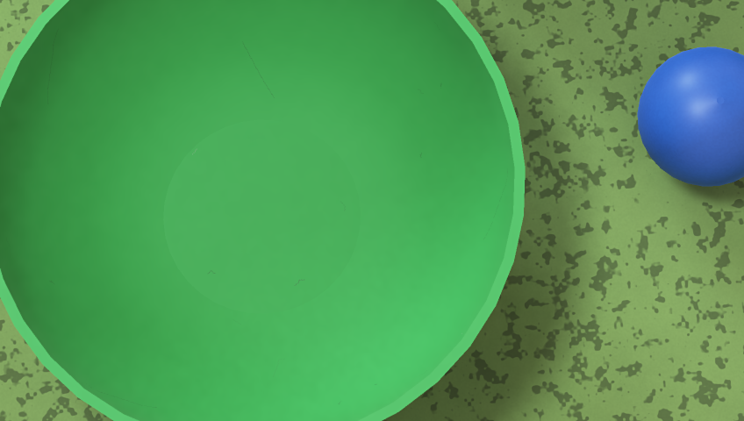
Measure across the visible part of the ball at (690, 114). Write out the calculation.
True span ~ 4.0 cm
Edge pixels: (690, 50), (690, 183)
Apparent span = 183 - 50 = 133 px
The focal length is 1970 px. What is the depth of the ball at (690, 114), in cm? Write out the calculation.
Distance = focal length * true span / apparent span = 1970 * 4.0 / 133 = 59.2 cm
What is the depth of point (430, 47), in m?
0.591
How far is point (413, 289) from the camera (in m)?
0.600
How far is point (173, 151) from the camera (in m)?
0.618
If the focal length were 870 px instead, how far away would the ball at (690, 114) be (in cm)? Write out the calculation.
Distance = focal length * true span / apparent span = 870 * 4.0 / 133 = 26.2 cm
